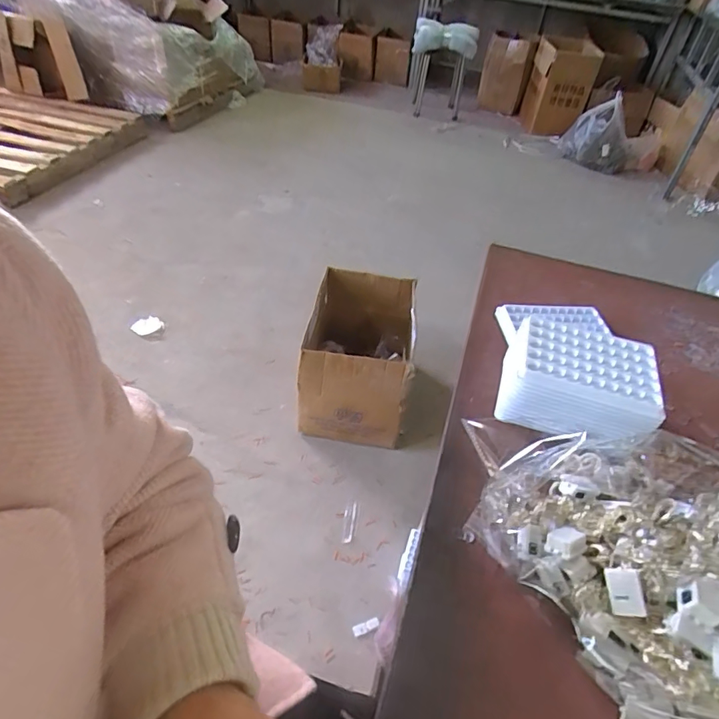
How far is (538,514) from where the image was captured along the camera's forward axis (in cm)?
37.2

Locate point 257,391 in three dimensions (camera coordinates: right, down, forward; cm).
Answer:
(-30.7, 9.7, 143.4)

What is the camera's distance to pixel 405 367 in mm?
1129

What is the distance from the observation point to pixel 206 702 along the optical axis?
231 millimetres

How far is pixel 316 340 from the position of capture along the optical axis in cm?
146.2

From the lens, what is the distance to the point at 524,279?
659 mm

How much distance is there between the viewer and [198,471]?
367mm

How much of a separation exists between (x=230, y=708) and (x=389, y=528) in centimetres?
95.0

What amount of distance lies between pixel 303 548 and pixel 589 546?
881 millimetres

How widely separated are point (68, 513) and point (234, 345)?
1404 mm

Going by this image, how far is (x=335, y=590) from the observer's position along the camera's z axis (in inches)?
41.23

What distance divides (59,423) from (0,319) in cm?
5.0

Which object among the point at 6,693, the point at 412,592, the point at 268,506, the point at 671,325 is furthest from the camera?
the point at 268,506

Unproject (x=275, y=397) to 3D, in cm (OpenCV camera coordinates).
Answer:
(-24.7, 11.2, 140.0)

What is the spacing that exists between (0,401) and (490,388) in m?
0.434

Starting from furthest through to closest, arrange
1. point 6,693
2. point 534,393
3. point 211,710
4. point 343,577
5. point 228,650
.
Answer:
point 343,577 → point 534,393 → point 228,650 → point 211,710 → point 6,693

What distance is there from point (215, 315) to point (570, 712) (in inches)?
62.53

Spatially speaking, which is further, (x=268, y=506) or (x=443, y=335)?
(x=443, y=335)

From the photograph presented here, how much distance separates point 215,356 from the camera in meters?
1.572

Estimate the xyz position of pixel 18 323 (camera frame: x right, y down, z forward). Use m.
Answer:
(-0.145, -0.015, 0.202)

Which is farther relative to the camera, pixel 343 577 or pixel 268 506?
pixel 268 506

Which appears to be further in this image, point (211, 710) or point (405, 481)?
point (405, 481)

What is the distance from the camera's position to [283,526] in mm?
1156
